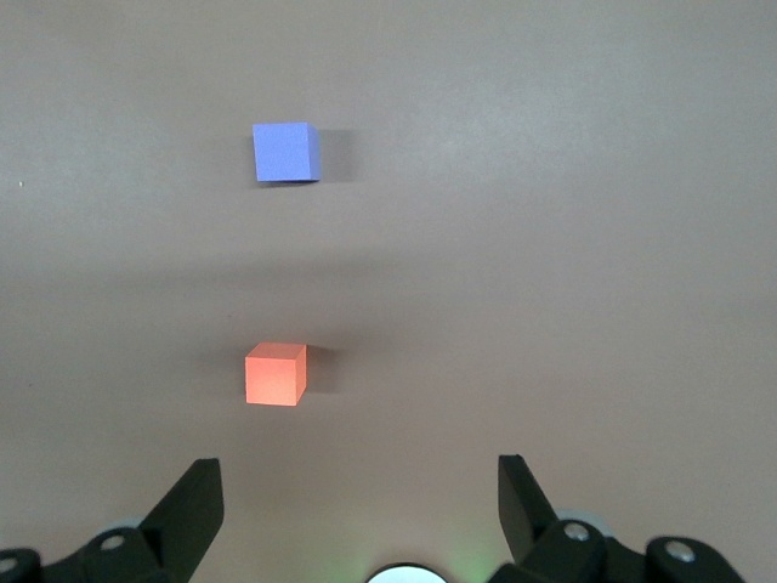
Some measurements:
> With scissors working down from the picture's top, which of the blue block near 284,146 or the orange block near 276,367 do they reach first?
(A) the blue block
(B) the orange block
(A) the blue block
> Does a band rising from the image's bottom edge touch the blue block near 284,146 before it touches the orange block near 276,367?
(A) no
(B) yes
(A) no
